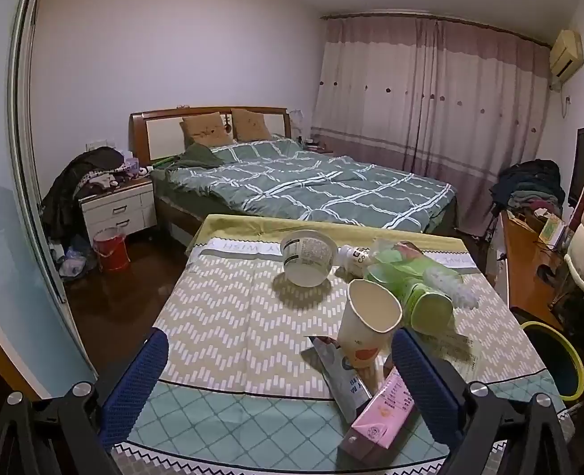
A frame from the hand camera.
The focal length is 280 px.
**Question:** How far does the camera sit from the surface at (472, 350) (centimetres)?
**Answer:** 28.2 centimetres

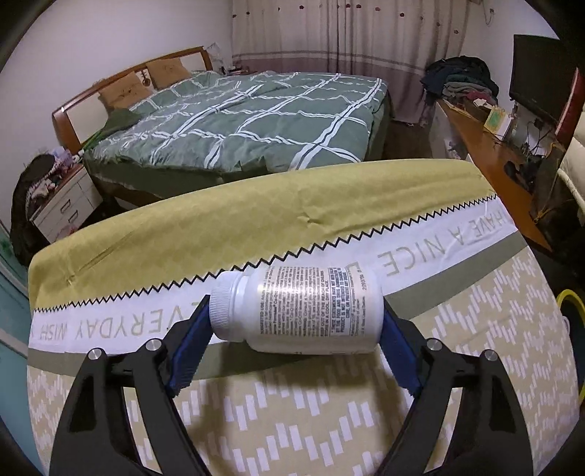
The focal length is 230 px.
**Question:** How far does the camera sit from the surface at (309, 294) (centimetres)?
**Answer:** 9.8 centimetres

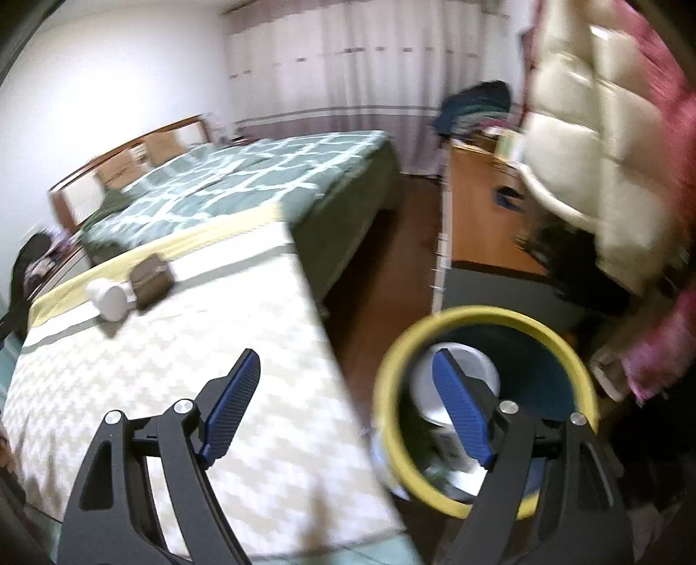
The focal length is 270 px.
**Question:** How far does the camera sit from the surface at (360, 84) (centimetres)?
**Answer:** 227.9 centimetres

